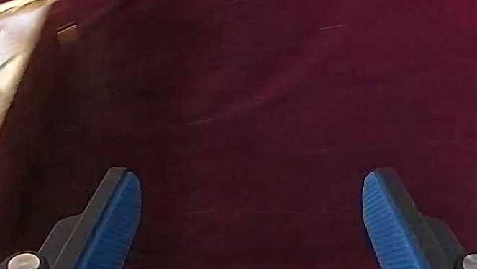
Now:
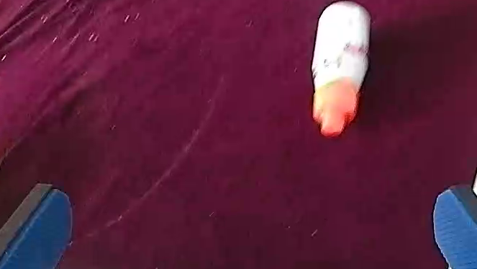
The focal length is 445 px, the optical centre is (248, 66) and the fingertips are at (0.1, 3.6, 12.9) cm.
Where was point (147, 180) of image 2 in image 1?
[287, 59]
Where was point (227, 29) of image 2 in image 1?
out of view
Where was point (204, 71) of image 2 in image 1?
out of view
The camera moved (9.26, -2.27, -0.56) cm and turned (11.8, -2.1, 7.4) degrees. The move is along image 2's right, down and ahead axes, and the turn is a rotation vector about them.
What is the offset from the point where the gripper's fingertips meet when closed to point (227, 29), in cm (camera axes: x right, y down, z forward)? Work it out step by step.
Same point in image 1: out of view, so can't triangulate
Depth ≈ 32.1 cm
Right of the camera = (x − centre x) × depth / focal length = (227 − 248) × 32.1 / 445 = -1.5 cm
Down from the camera = (y − centre y) × depth / focal length = (29 − 66) × 32.1 / 445 = -2.7 cm
Offset = (right, down, depth) − fingertips = (-1.5, -2.7, 32.1) − (0.1, 3.6, 12.9) = (-1.6, -6.3, 19.2) cm
Between the fingers? no
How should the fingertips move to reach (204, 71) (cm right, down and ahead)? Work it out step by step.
Same point in image 1: out of view, so can't triangulate
Depth ≈ 29.6 cm
Right of the camera = (x − centre x) × depth / focal length = (204 − 248) × 29.6 / 445 = -2.9 cm
Down from the camera = (y − centre y) × depth / focal length = (71 − 66) × 29.6 / 445 = 0.3 cm
Offset = (right, down, depth) − fingertips = (-2.9, 0.3, 29.6) − (0.1, 3.6, 12.9) = (-3.0, -3.3, 16.7) cm
Between the fingers? no
